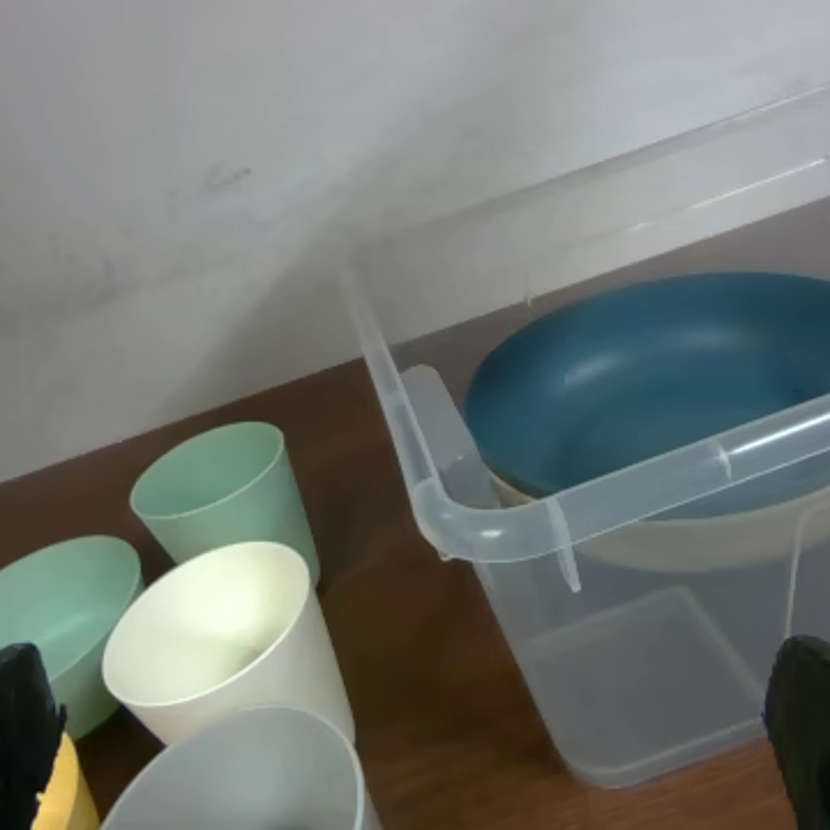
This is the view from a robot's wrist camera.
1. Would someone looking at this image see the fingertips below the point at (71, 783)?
No.
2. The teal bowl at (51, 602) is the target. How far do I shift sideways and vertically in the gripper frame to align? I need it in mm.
To line the gripper up with the teal bowl at (51, 602) in its own frame, it should move 205mm left and 203mm down.
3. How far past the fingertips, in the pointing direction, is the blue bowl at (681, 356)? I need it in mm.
Only counting the approach direction, the blue bowl at (681, 356) is forward of the fingertip plane by 323mm.
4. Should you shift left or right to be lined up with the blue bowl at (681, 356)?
To center on the blue bowl at (681, 356), the arm must translate right.
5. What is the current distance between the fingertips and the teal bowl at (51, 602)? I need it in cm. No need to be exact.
The teal bowl at (51, 602) sits 39cm from the gripper's fingertips.
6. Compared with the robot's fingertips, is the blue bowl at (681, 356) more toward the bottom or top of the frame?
The blue bowl at (681, 356) is nearer the top of the frame than the robot's fingertips.
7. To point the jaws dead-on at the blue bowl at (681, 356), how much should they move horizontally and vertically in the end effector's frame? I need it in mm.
The in-plane displacement from the gripper axis to the blue bowl at (681, 356) amounts to 147mm right and 82mm down.
